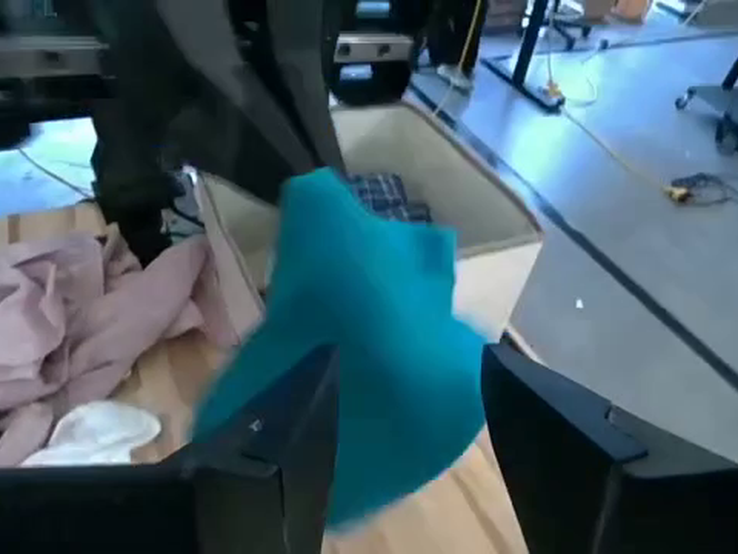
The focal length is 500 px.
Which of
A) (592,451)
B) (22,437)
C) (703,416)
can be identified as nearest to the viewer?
(592,451)

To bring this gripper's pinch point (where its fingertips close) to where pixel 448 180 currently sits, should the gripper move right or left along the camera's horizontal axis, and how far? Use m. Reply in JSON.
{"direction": "right", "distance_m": 0.086}

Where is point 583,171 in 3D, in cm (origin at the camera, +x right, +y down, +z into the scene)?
(116.3, -57.0, 267.5)

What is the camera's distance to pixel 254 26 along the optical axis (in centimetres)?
16.5

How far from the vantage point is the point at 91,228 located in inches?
28.93

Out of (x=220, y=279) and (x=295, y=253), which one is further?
(x=220, y=279)

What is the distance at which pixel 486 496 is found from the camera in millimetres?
502

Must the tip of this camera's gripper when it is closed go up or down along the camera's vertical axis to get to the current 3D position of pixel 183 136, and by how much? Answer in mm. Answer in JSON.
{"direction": "up", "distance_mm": 63}

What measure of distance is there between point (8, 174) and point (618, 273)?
8.801 feet

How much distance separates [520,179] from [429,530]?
234.6 cm

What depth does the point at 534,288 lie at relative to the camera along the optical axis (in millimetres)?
2000

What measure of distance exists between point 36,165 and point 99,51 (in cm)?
257.4

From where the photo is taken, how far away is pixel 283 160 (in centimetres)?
13.2

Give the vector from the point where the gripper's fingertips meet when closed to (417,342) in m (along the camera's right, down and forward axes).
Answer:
(-0.001, -0.004, 0.005)

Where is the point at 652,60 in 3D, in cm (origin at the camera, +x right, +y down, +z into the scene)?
(221.8, -168.9, 383.4)

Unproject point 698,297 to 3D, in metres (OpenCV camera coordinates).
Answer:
(1.370, 0.087, 2.036)

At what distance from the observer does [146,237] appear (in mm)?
640

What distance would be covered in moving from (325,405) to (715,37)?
558.5 cm

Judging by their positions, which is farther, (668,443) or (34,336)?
(34,336)

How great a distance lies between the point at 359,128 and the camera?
0.66 metres

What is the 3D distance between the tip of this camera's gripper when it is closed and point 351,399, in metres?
0.02

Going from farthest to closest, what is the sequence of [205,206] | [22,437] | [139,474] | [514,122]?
[514,122] → [205,206] → [22,437] → [139,474]

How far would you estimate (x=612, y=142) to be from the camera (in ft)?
9.56

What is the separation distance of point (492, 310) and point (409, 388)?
445 mm

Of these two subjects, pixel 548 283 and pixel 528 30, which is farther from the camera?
pixel 528 30

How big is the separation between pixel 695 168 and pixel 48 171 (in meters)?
3.33

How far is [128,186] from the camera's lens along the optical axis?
22.45 inches
